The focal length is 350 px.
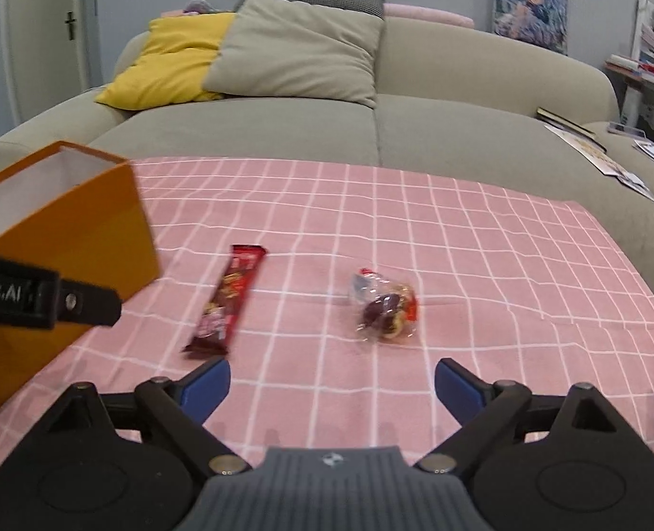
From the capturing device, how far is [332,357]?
0.24 metres

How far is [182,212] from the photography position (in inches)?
15.67

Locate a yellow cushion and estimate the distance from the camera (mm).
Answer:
(172, 61), 838 mm

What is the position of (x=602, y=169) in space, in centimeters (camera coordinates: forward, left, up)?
(60.3, -61.6, 22.3)

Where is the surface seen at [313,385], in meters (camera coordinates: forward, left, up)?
(0.225, 0.009, -0.078)

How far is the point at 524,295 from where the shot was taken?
0.964ft

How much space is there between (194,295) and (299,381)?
12.5 centimetres

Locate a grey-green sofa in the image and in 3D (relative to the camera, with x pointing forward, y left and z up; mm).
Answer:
(434, 118), at (755, -249, 343)

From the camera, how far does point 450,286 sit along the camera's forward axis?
302 mm

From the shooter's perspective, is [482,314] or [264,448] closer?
[264,448]

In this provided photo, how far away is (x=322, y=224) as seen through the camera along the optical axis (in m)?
0.38

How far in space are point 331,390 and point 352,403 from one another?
17 mm

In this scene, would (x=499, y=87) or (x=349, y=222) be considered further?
(x=499, y=87)

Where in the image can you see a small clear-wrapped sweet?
[387, 311]

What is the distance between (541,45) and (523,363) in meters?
1.33

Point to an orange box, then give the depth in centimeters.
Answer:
(82, 237), 22.4 centimeters

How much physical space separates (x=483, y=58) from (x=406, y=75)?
0.29m

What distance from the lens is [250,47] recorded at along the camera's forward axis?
0.80 m

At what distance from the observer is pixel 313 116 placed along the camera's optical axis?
27.77 inches

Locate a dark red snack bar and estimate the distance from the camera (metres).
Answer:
(227, 304), 0.266 metres

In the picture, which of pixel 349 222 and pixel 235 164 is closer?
pixel 349 222

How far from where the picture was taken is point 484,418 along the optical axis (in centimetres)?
6.9
